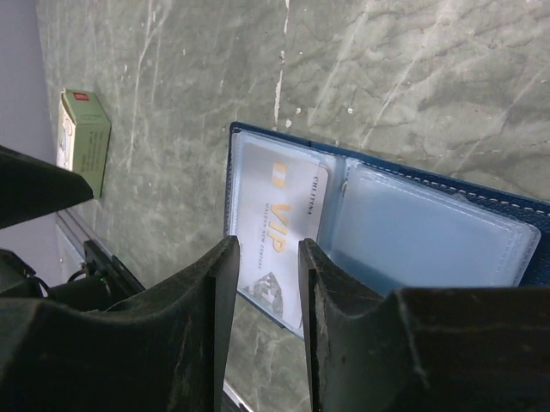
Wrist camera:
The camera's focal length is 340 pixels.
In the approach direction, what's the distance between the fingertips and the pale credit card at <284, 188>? 1.0 in
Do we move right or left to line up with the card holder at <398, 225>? right
